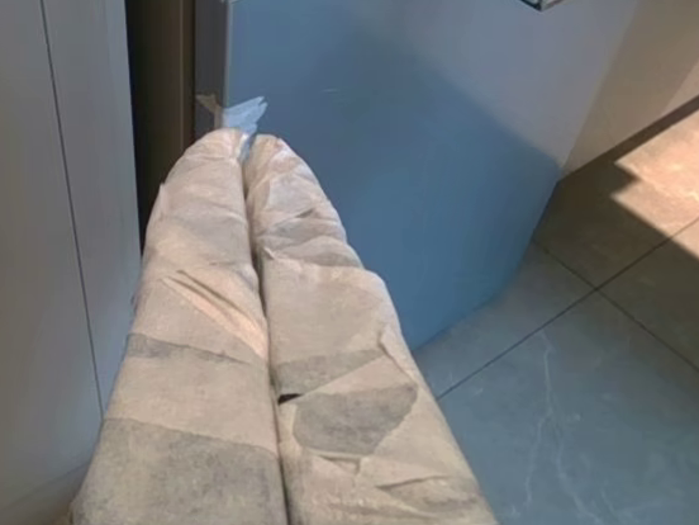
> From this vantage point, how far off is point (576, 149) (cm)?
146.8 centimetres
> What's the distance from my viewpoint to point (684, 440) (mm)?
1357 millimetres
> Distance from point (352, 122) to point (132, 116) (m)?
0.204 metres
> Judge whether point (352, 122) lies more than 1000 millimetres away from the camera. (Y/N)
N
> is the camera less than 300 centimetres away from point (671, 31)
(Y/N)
Y
